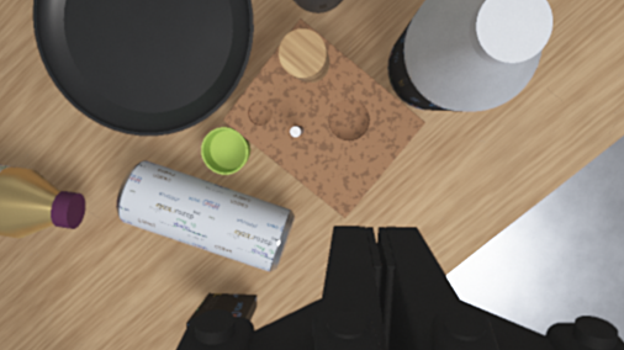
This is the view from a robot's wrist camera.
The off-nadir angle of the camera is 8°.
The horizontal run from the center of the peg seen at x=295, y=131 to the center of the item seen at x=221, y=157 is 6.6 cm.
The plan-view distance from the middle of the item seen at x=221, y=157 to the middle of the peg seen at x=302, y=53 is 9.8 cm.
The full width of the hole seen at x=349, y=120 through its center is 3.0 cm.
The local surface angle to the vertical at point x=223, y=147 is 90°.
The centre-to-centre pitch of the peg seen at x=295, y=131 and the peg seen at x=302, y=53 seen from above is 4.9 cm.
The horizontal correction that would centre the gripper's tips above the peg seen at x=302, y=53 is 7.3 cm.
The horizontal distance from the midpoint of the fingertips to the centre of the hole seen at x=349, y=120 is 2.4 cm.
